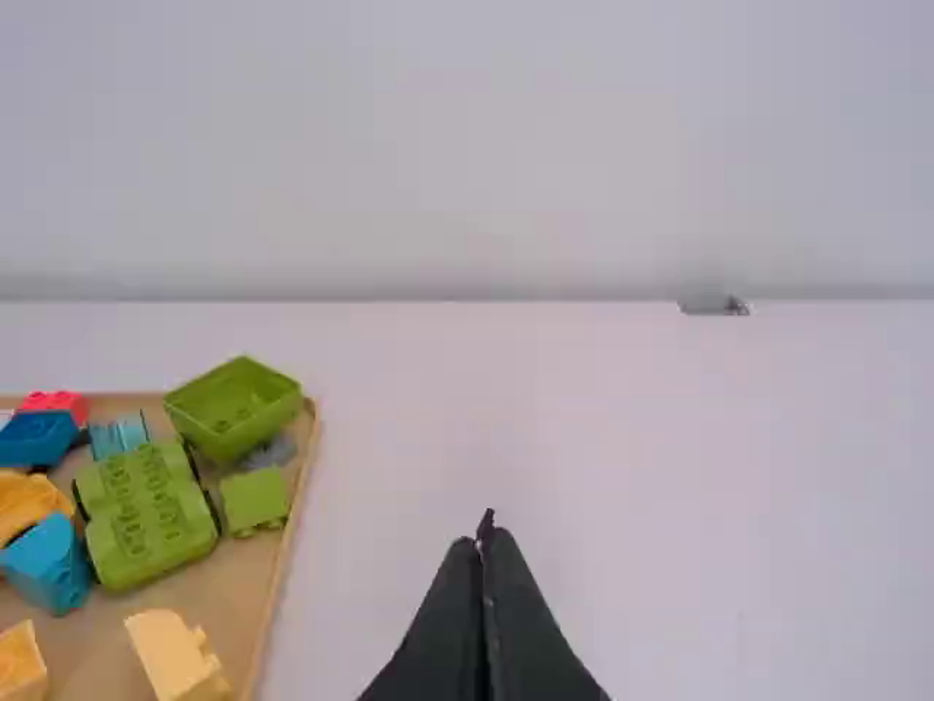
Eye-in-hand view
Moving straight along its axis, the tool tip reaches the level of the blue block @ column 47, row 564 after 12.6 cm.
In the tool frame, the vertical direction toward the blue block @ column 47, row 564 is down.
